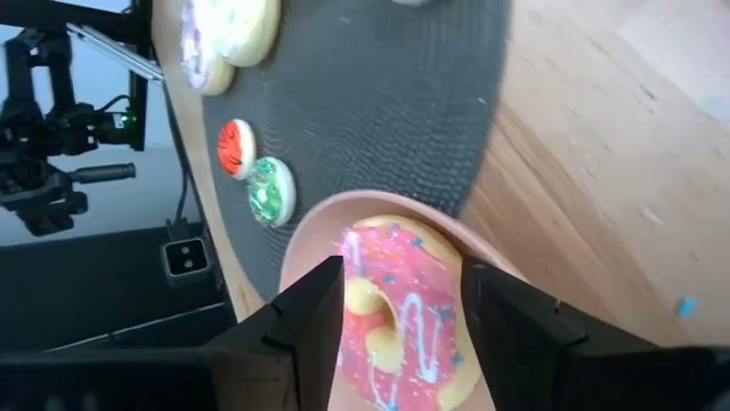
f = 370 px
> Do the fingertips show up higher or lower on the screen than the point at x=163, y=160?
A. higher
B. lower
B.
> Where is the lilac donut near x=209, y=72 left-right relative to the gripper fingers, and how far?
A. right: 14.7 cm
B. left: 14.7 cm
B.
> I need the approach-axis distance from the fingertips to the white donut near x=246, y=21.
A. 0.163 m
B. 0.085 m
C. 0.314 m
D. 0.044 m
A.
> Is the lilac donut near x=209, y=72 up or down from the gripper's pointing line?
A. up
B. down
A.
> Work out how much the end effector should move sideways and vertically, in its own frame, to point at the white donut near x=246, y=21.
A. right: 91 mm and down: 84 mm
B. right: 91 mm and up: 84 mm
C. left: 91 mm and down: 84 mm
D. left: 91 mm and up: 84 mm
D.
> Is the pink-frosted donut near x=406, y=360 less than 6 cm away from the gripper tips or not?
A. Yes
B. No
A.
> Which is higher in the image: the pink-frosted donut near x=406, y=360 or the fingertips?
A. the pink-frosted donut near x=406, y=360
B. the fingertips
B.
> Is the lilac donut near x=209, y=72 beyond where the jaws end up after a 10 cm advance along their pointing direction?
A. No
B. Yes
B.
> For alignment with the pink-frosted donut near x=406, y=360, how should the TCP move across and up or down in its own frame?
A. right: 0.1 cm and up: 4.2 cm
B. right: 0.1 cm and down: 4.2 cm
B.
